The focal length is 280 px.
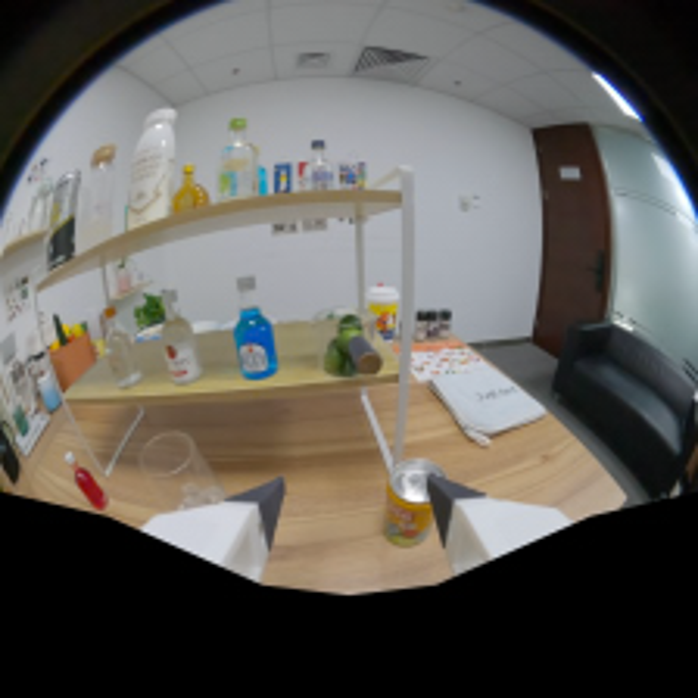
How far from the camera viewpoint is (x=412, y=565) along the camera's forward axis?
8.18 inches

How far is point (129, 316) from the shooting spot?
49.83 inches

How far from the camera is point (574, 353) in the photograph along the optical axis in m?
1.32

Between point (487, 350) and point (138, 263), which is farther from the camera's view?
point (487, 350)

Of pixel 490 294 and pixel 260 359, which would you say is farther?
pixel 490 294

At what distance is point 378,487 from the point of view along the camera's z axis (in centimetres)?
31.4

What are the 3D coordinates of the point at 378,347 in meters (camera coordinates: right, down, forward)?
(0.035, -0.004, 0.325)

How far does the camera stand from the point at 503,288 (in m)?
2.32

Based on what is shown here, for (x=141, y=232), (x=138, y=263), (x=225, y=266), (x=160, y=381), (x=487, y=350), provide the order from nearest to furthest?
(x=141, y=232)
(x=160, y=381)
(x=138, y=263)
(x=225, y=266)
(x=487, y=350)

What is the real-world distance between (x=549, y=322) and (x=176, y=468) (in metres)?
3.16

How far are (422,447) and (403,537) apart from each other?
0.564 feet

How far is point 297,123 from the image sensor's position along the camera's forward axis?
1.48 meters

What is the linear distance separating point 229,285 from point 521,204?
2.81 m

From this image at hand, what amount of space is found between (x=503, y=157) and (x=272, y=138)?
2.10 meters

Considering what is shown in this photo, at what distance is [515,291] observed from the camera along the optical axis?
7.748ft

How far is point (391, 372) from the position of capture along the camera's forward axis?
26.8 cm

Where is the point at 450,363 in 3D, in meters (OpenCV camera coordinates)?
(0.244, 0.029, 0.628)
